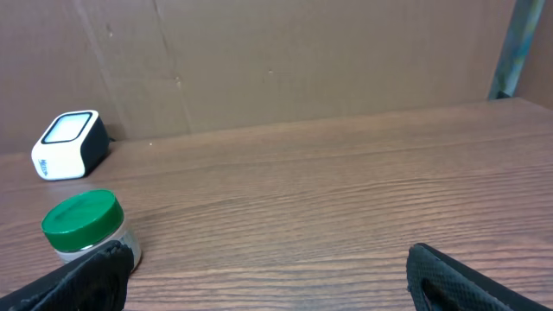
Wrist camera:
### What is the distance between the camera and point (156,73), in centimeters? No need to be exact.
It's 57 centimeters away.

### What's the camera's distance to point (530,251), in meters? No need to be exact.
Depth: 0.28 meters.

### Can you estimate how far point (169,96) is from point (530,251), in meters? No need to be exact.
About 0.61 meters apart.

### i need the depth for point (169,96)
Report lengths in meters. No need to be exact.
0.59 meters.

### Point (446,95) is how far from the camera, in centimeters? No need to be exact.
Approximately 61 centimeters.

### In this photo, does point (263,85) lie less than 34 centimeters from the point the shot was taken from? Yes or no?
No

